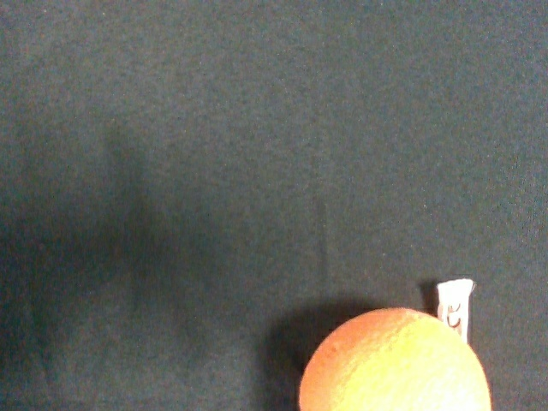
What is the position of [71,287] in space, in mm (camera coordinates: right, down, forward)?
(-90, 36, 232)

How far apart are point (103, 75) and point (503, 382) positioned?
0.724ft

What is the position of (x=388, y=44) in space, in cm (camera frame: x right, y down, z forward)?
(4.9, -7.1, 22.9)

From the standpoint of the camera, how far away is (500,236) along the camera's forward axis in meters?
0.228

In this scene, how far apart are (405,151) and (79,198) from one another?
145 mm

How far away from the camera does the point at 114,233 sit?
23.2 cm

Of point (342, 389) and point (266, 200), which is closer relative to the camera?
point (342, 389)

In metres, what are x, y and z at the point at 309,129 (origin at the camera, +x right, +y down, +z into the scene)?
(0.015, -0.034, 0.230)

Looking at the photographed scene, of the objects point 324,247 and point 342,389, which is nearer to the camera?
point 342,389

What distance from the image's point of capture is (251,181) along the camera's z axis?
23.0 centimetres

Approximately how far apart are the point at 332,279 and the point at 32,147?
0.475ft

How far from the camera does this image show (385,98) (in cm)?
22.9

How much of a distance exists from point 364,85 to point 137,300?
0.454 ft

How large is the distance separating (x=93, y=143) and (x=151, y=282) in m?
0.067

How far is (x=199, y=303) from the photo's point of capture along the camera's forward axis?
23.1 cm

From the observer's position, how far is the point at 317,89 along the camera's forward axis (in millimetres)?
230

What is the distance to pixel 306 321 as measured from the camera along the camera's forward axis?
230 mm

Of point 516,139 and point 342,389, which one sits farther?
point 516,139

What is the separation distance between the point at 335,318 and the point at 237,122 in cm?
9.7

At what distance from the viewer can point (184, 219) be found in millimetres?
231

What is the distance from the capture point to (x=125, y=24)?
231 mm
